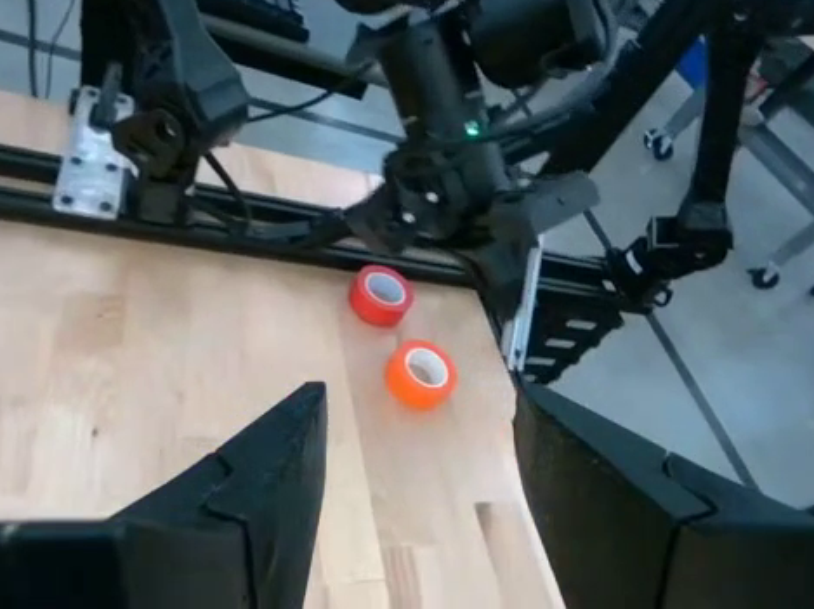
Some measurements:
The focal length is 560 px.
Find the true width of the red tape roll at (x=382, y=295). Answer in cm. A rough figure will do. Spell it out. six centimetres
Range to the orange tape roll at (x=417, y=373) (cm)? A rough figure will do. Spell it out. fifty-two centimetres
